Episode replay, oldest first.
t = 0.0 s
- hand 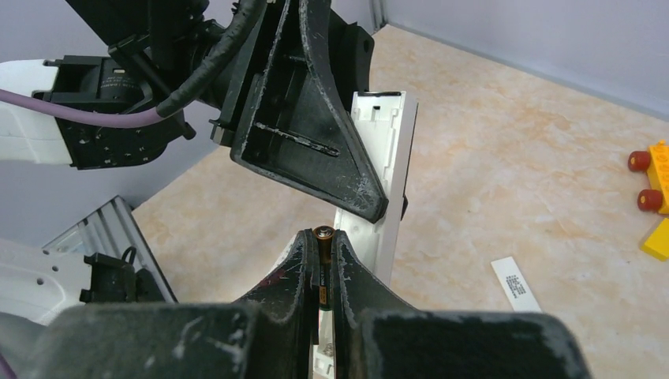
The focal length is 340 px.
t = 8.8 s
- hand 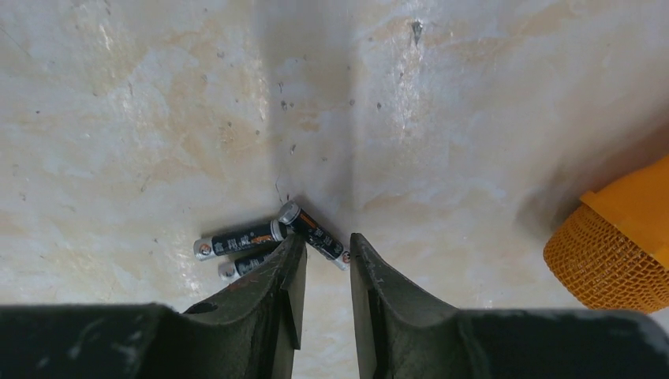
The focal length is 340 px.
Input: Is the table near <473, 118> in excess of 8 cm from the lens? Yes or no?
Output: Yes.
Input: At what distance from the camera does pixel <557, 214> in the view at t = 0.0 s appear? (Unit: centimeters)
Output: 45.6 cm.
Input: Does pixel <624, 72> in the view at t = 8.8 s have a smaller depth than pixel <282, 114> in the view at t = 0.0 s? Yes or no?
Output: Yes.
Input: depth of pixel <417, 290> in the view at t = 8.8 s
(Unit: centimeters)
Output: 8.6 cm.
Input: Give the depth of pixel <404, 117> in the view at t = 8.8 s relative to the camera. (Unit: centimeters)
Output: 13.0 cm.
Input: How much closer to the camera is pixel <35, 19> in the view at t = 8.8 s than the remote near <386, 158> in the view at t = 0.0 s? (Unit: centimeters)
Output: 5.6 cm.
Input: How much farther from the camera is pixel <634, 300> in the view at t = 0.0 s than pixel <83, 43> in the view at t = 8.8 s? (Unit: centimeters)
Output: 26.6 cm.
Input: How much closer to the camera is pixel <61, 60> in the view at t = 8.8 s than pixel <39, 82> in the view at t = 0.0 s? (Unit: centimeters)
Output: 11.0 cm.
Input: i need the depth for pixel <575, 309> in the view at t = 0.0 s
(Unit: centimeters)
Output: 38.6 cm.
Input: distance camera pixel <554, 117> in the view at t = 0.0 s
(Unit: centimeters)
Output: 55.0 cm.
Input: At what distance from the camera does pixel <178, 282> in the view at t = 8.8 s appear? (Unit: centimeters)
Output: 17.6 cm.
